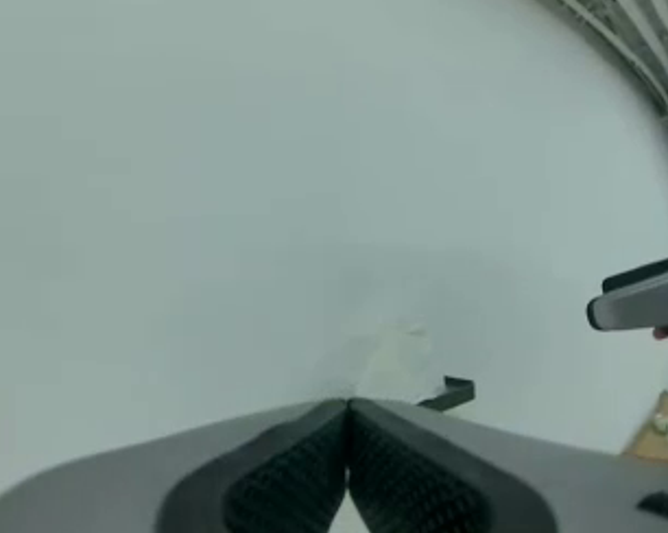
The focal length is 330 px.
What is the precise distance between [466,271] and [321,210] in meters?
0.275

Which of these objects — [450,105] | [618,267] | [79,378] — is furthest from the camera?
[618,267]

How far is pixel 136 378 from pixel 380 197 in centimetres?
39.8

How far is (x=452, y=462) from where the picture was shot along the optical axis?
0.230 ft

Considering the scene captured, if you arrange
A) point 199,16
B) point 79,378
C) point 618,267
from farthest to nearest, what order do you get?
point 618,267 > point 199,16 > point 79,378

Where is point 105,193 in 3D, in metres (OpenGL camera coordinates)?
(-0.259, 0.080, -0.326)

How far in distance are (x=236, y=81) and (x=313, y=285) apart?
30.4 cm

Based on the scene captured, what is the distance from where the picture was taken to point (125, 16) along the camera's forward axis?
0.355 metres

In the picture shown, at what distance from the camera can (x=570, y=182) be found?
79.0cm

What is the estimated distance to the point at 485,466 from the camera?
0.220 feet

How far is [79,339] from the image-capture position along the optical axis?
0.966ft

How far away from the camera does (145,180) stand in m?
0.347

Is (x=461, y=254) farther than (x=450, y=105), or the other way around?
(x=450, y=105)

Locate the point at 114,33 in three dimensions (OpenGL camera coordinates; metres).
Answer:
(-0.309, 0.318, -0.347)

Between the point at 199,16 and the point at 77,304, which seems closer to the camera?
the point at 77,304

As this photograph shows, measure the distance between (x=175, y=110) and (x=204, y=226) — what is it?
0.527 ft

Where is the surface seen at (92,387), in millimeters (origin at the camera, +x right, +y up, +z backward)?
(-250, -129, -292)

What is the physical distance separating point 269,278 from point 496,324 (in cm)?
41.1

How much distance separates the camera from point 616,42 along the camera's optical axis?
1306 millimetres

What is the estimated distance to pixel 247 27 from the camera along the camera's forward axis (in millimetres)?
436

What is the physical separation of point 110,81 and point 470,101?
674 millimetres

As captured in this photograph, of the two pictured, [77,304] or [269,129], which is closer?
[77,304]

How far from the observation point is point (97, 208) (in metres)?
0.320
